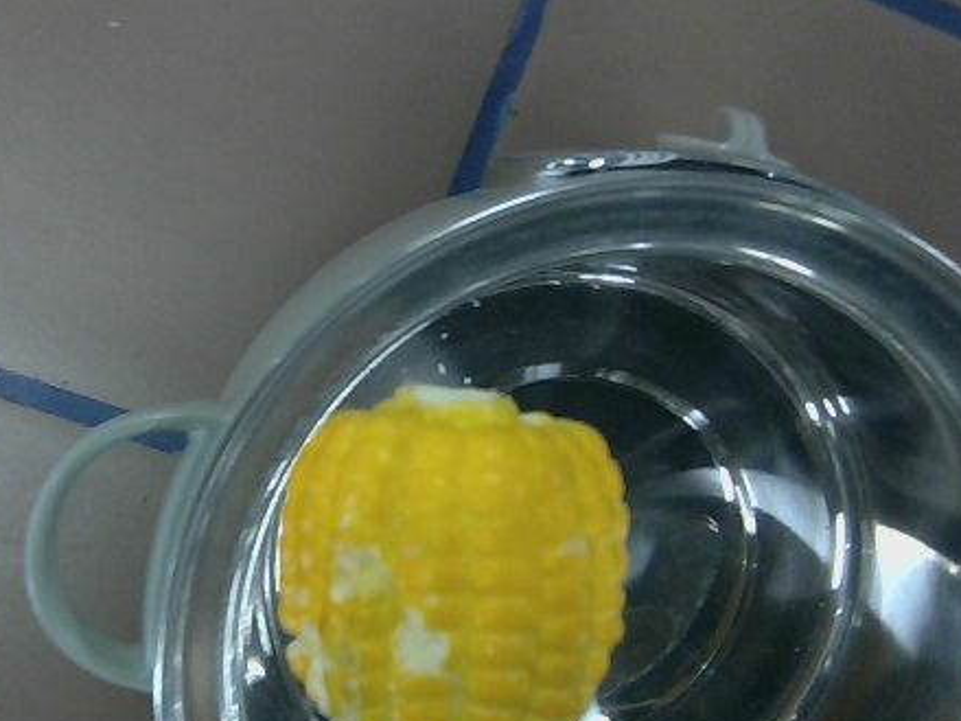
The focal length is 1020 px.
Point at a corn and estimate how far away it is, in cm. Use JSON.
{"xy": [452, 542], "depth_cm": 13.0}
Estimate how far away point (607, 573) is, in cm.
13.7
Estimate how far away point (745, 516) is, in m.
0.345
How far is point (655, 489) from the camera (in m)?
0.350
